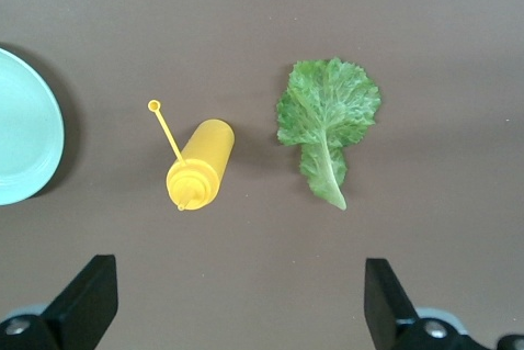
Q1. A box must be placed so both the yellow squeeze bottle at <200, 166> and the green lettuce leaf at <328, 117> are to its left in the image. Which one should it sit just beside, the green lettuce leaf at <328, 117> or the yellow squeeze bottle at <200, 166>?
A. the green lettuce leaf
B. the yellow squeeze bottle
A1. A

Q2. Does a tool sliding straight from the yellow squeeze bottle at <200, 166> to the green lettuce leaf at <328, 117> move toward the image's left edge?
A. no
B. yes
A2. A

